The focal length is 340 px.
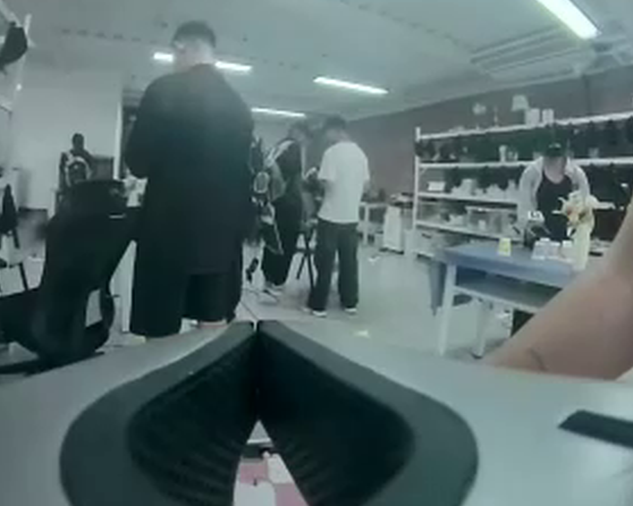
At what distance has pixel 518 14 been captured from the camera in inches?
111.26

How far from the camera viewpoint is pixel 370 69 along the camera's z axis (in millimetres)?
4504

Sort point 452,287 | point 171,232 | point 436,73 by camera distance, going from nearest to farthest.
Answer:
point 171,232
point 452,287
point 436,73

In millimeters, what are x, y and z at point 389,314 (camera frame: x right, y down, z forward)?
(645, 550, 3173)

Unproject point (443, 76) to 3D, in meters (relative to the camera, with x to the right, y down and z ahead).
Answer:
(1.987, -2.500, 4.610)

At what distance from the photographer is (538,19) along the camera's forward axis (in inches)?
113.18

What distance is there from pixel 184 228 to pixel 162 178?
0.190 m

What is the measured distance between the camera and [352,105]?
16.959 ft

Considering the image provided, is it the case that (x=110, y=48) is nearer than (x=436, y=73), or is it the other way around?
(x=110, y=48)

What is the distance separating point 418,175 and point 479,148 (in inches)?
44.29

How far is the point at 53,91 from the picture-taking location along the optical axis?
363.7cm

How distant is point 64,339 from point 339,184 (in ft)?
7.216

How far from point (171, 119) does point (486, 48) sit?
4.306m

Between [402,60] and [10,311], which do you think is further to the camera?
[402,60]

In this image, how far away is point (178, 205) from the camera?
3.558 feet

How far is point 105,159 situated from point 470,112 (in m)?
5.405

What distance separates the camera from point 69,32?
290.7cm

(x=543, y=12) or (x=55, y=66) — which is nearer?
(x=543, y=12)

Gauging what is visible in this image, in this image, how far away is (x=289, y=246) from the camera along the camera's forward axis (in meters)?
3.424

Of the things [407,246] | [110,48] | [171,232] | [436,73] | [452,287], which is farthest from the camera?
[407,246]

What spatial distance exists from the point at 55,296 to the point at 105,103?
14.269 feet

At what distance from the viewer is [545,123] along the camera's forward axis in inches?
137.83

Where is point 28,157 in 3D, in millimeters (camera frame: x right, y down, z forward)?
(-4202, -1198, 3789)
